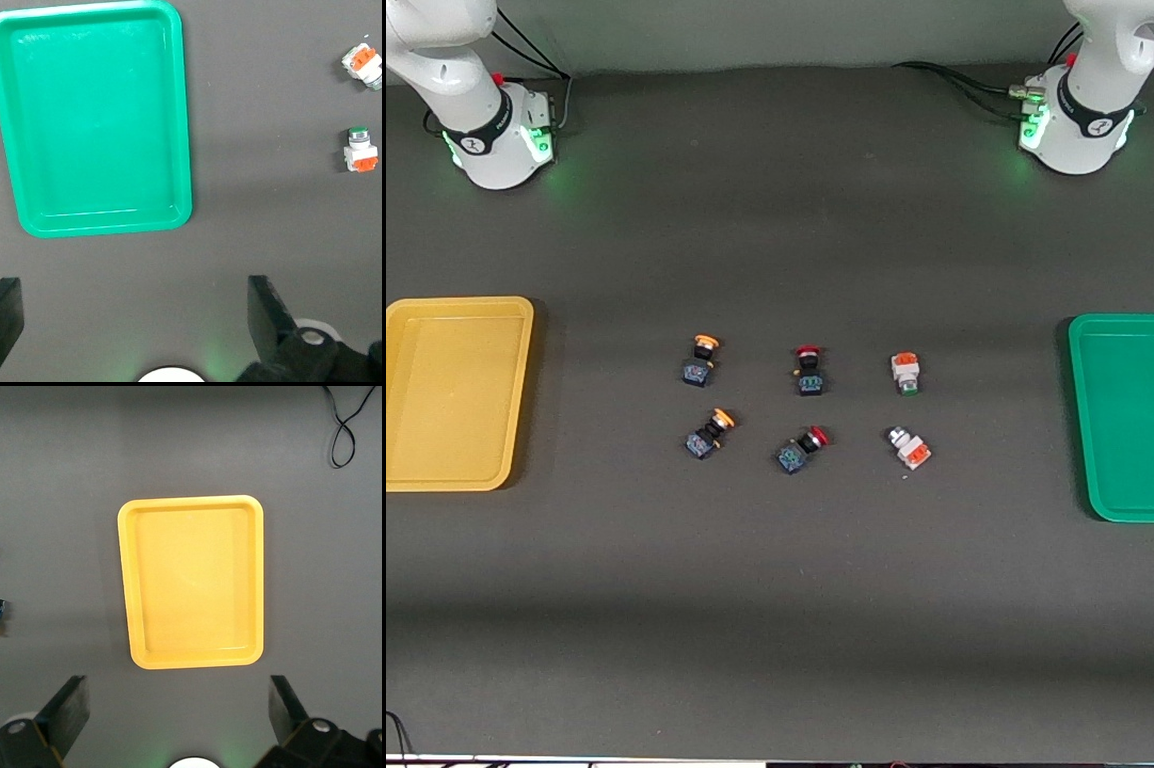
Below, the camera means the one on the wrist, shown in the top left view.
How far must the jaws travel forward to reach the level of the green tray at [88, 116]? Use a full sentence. For the fingertips to be even with the green tray at [88, 116], the arm must advance 41.7 centimetres.
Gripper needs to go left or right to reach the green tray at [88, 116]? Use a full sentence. With the gripper as reference, the green tray at [88, 116] sits to the left.
